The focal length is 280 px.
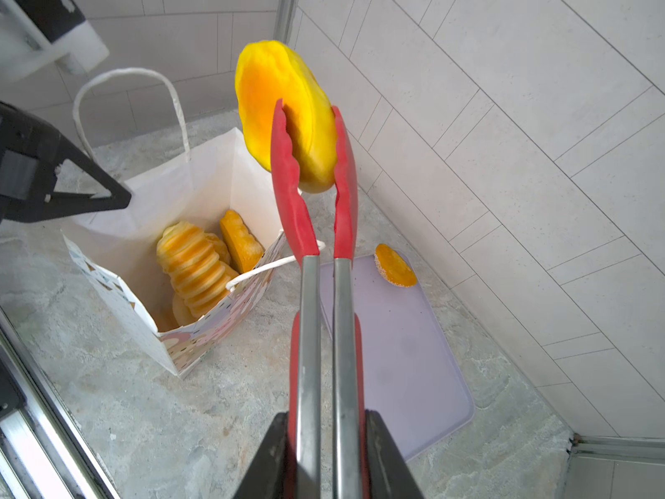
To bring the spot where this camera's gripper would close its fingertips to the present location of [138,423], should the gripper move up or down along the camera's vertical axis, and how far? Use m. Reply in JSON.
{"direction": "down", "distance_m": 0.176}

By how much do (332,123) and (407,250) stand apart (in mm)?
629

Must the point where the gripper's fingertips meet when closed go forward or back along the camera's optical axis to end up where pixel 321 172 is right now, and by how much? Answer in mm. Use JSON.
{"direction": "forward", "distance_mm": 43}

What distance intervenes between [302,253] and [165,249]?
289mm

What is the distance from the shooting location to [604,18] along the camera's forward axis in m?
0.408

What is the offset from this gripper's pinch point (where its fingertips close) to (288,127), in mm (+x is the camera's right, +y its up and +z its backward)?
(-18, 110, -46)

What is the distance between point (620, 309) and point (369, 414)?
0.685 m

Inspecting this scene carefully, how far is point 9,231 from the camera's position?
43.5 centimetres

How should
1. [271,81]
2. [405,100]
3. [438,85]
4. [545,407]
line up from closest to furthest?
[271,81]
[438,85]
[405,100]
[545,407]

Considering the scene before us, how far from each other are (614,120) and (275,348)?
625mm

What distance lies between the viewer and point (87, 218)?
0.253 m

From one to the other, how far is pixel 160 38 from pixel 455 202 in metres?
0.683

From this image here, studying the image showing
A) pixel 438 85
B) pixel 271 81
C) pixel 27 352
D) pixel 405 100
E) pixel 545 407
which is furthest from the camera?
pixel 545 407

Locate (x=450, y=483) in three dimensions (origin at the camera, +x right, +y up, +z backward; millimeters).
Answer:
(221, -409, -499)

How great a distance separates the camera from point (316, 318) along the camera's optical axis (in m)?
0.090

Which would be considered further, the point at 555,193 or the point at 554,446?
the point at 554,446

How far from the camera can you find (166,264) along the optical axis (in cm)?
33.5

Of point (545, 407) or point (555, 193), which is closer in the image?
point (555, 193)

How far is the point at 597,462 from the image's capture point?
62.9cm

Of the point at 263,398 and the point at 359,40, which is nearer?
the point at 263,398

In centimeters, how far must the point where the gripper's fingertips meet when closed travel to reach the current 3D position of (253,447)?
41.7

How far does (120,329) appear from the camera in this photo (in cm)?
42.6

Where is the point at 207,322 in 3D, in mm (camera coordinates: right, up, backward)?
(-123, -68, -270)

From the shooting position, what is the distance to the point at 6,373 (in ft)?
1.143

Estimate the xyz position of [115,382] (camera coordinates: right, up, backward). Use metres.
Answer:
(-0.318, -0.183, -0.393)

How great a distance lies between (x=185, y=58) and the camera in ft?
2.066

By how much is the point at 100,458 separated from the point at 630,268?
2.833ft
